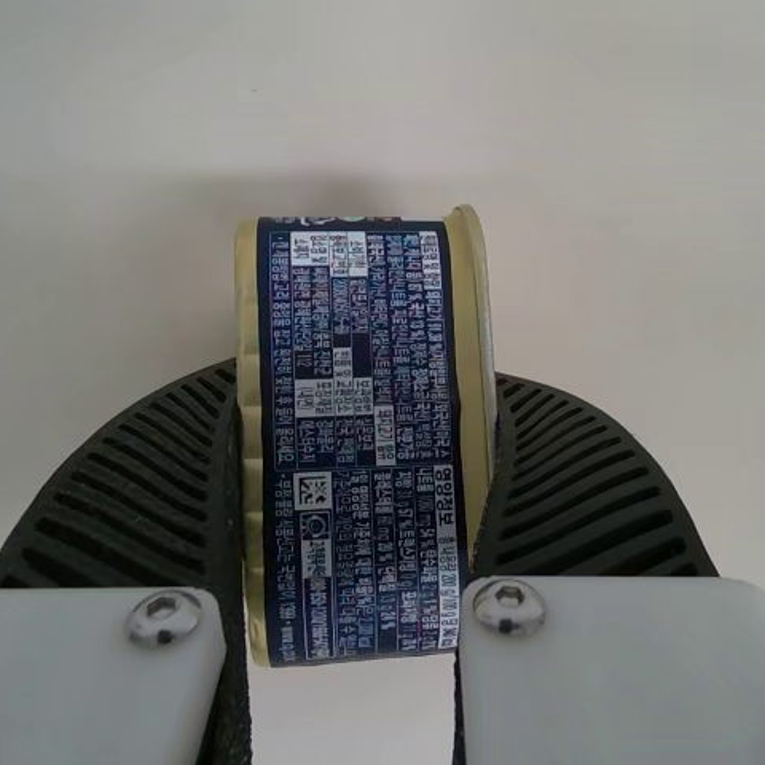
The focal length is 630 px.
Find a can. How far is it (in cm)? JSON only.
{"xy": [362, 512], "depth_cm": 11.0}
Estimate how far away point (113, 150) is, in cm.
16.6
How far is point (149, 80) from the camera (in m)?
0.171
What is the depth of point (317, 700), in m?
0.167
